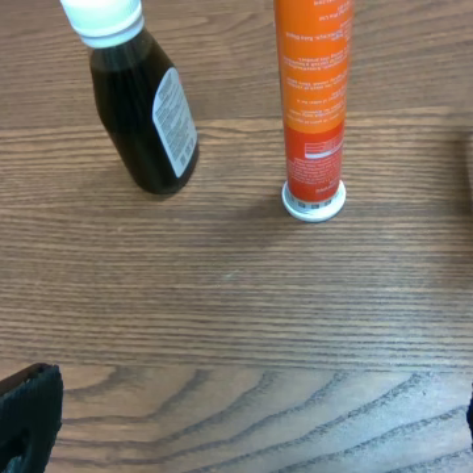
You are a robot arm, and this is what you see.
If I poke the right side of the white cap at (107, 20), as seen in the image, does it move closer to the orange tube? no
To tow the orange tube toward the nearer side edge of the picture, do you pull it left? no
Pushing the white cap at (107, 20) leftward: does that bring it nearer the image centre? no
